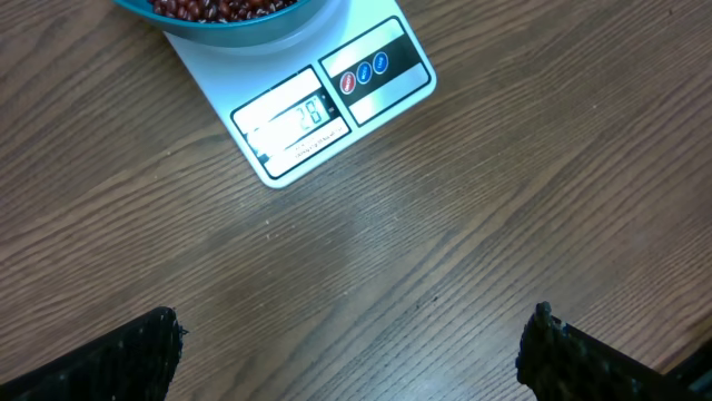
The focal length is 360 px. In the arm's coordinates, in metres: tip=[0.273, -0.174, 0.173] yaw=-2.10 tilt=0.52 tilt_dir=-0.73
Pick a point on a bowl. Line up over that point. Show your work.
Bowl: pixel (253, 32)
Where the gripper would land: (328, 257)
Gap right in the image ≈ -0.048 m
Gap up in the image ≈ 0.135 m
Image right, in the arm's axes = (cos(yaw), sin(yaw)) = (cos(-2.10), sin(-2.10)) = (-0.505, -0.863)
Image up, in the arm's axes = (-sin(yaw), cos(yaw)) = (0.863, -0.505)
Move = gap right · image right + gap up · image up = -0.048 · (-0.505, -0.863) + 0.135 · (0.863, -0.505) = (0.141, -0.027) m
New position = tip + move = (0.273, -0.174) + (0.141, -0.027) = (0.414, -0.201) m
Length of the move = √(0.141² + (-0.027)²) = 0.144 m
Lined up before the move (within 0.02 m)? 0.144 ≥ 0.02, so no
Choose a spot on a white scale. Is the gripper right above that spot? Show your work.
White scale: pixel (303, 90)
Where the gripper would land: (328, 257)
Gap right in the image ≈ -0.020 m
Gap up in the image ≈ 0.120 m
Image right, in the arm's axes = (cos(yaw), sin(yaw)) = (cos(-2.10), sin(-2.10)) = (-0.505, -0.863)
Image up, in the arm's axes = (-sin(yaw), cos(yaw)) = (0.863, -0.505)
Move = gap right · image right + gap up · image up = -0.020 · (-0.505, -0.863) + 0.120 · (0.863, -0.505) = (0.114, -0.043) m
New position = tip + move = (0.273, -0.174) + (0.114, -0.043) = (0.387, -0.217) m
Length of the move = √(0.114² + (-0.043)²) = 0.122 m
Lined up (within 0.02 m)? 0.122 ≥ 0.02, so no
